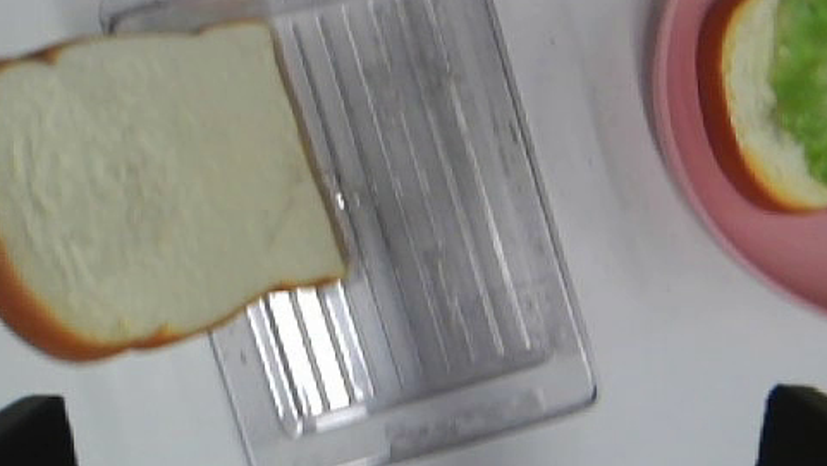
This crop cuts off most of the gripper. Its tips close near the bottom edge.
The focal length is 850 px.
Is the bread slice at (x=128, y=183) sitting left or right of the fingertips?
Left, that's it.
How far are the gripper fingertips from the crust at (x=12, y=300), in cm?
Close to 15.6 centimetres.
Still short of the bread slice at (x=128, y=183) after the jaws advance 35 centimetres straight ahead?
no
